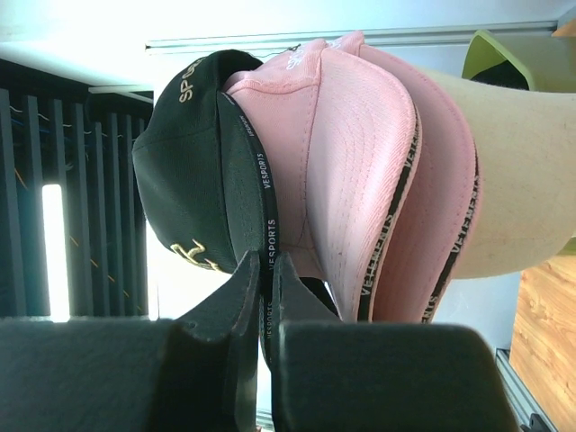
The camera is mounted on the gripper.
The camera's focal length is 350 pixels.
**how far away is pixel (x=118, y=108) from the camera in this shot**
Approx. 2450 mm

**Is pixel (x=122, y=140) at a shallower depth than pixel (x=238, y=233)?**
No

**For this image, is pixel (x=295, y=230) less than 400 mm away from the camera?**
Yes

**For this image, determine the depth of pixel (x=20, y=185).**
Approx. 1823 mm

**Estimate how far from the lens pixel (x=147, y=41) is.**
Approx. 932 mm

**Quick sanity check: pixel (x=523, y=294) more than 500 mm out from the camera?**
Yes

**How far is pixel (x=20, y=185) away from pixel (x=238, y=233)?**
Approx. 2154 mm

